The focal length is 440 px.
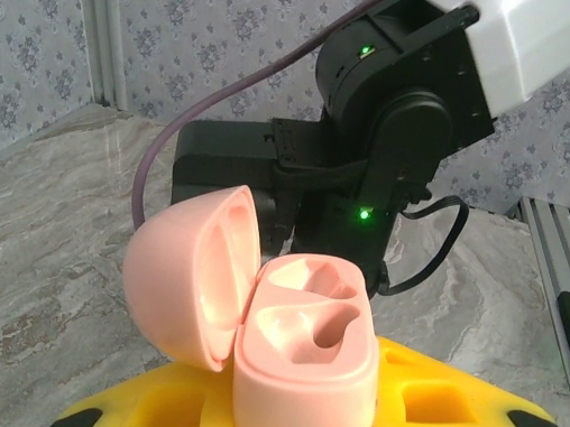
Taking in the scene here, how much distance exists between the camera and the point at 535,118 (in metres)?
0.611

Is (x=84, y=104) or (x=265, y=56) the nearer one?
(x=265, y=56)

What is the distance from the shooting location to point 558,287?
1.730 feet

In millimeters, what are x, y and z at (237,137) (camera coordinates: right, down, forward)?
(-22, -35, 203)

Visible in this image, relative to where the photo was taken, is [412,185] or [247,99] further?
[247,99]

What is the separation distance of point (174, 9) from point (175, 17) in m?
0.012

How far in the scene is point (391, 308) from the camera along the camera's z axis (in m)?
0.461

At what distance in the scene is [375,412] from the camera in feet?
0.207

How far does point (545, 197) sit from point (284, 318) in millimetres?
723

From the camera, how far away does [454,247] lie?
0.557 meters

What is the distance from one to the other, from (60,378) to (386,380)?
14.17 inches

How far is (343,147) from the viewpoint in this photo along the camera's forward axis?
0.597ft

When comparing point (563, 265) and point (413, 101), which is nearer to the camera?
point (413, 101)

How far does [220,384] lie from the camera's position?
70mm

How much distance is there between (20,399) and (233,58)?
54.7 centimetres

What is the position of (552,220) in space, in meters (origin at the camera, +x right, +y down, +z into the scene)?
(0.397, 0.010, 0.645)

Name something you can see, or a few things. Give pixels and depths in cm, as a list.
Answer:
- pink case (302, 369): 5.8 cm

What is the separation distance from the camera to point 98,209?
1.713 feet
